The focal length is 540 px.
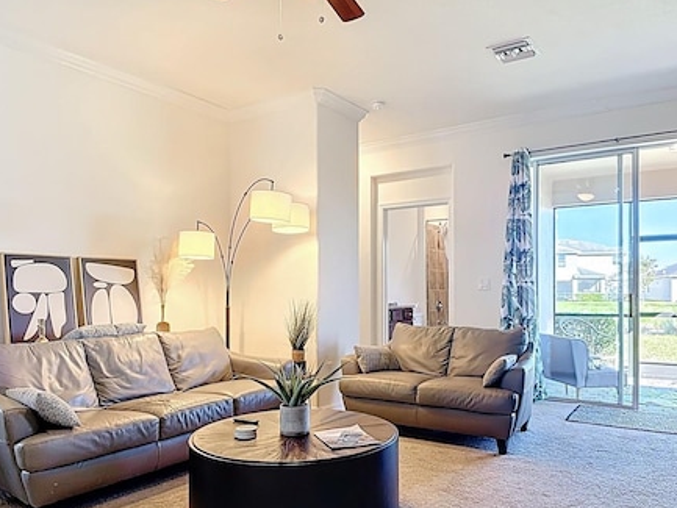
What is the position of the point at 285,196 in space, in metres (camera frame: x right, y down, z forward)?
(-0.44, -0.48, 4.60)

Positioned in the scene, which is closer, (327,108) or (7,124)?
(7,124)

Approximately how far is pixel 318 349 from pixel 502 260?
7.55ft

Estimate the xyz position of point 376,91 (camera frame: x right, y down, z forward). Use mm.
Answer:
(358, -1509, 5133)

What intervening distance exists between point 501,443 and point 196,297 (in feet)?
10.2

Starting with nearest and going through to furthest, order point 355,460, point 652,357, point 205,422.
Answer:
point 355,460 → point 205,422 → point 652,357

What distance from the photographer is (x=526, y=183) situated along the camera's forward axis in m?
5.65

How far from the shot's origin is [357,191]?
5.74m

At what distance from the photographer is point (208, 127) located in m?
5.60

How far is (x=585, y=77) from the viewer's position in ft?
15.5

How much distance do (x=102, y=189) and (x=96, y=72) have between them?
0.94 metres

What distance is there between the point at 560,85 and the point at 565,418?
3056 millimetres

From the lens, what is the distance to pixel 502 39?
4014mm

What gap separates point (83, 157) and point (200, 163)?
1233mm

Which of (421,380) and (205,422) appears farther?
(421,380)

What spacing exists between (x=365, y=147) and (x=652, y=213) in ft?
12.8

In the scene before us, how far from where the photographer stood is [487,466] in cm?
356

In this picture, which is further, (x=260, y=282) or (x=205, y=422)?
(x=260, y=282)

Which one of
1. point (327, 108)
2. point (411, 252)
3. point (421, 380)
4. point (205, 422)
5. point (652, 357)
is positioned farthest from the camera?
point (411, 252)

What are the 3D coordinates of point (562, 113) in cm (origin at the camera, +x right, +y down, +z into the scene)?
(230, -144, 556)

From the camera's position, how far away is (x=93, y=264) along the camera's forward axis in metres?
4.45

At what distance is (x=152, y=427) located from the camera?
10.6ft

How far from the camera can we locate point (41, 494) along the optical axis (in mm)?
2720
